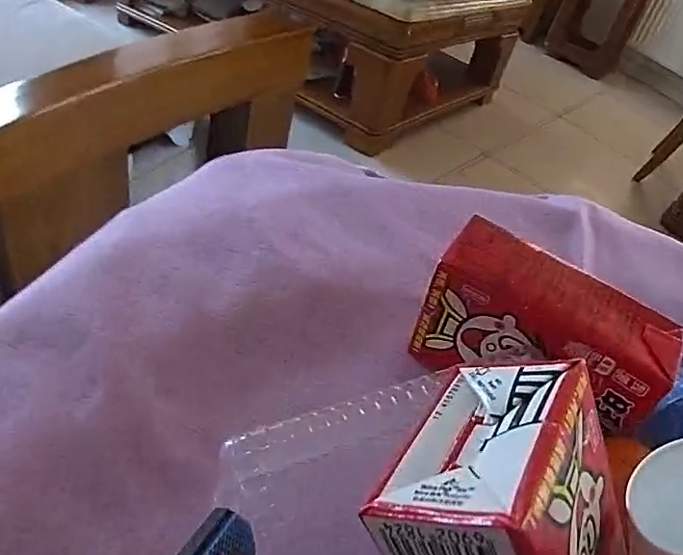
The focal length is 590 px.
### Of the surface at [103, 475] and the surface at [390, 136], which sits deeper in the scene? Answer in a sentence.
Of the two, the surface at [103, 475] and the surface at [390, 136], the farther is the surface at [390, 136].

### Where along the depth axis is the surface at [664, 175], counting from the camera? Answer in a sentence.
The distance between the lens and the surface at [664, 175] is 80.7 inches.

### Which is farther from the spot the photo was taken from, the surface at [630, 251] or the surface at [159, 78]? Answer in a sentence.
Of the surface at [630, 251] and the surface at [159, 78], the more remote from the camera is the surface at [159, 78].

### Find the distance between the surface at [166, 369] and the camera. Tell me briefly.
The camera depth at the surface at [166, 369] is 7.2 inches.

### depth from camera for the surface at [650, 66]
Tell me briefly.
The surface at [650, 66] sits 110.9 inches from the camera.

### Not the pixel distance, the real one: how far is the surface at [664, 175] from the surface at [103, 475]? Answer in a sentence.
The surface at [664, 175] and the surface at [103, 475] are 92.3 inches apart.

